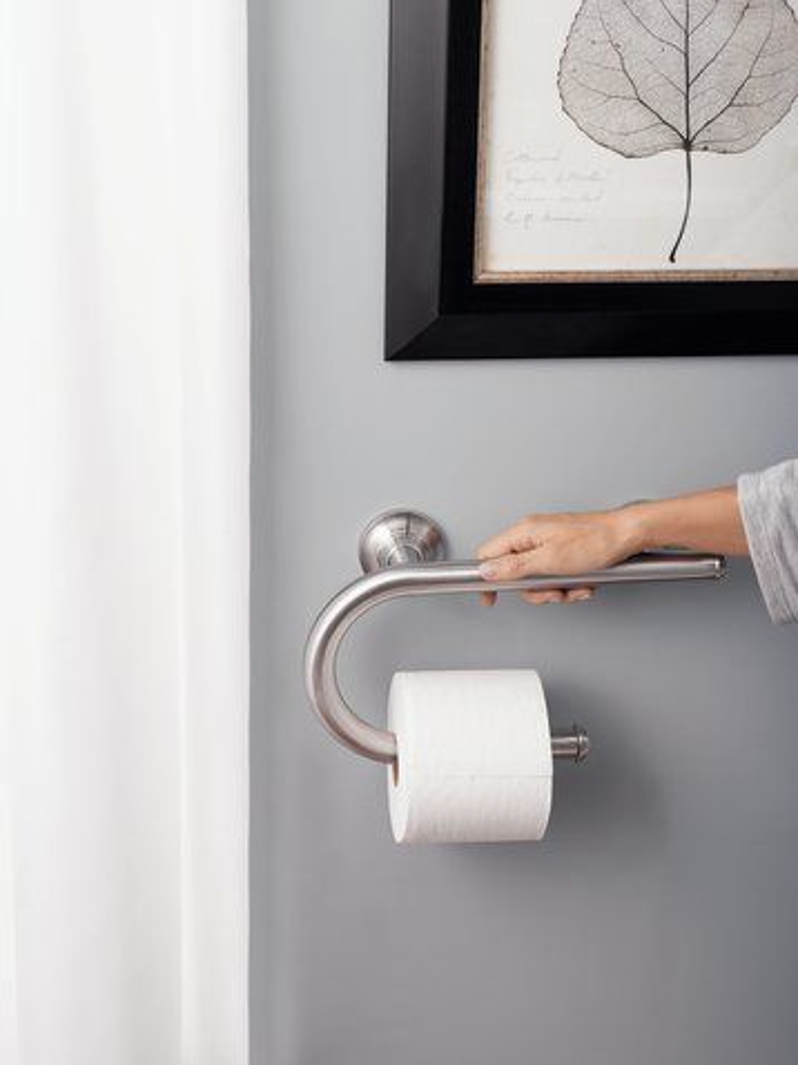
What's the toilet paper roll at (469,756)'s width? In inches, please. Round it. That'd be about 4 inches.
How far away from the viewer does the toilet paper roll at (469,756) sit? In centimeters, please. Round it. That's 121 centimeters.
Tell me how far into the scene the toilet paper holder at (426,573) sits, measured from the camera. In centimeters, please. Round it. I'd say 120 centimeters.
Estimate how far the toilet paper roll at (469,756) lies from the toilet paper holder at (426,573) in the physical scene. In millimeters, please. I'd say 128 millimeters.
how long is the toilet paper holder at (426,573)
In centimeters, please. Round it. Looks like 29 centimeters.
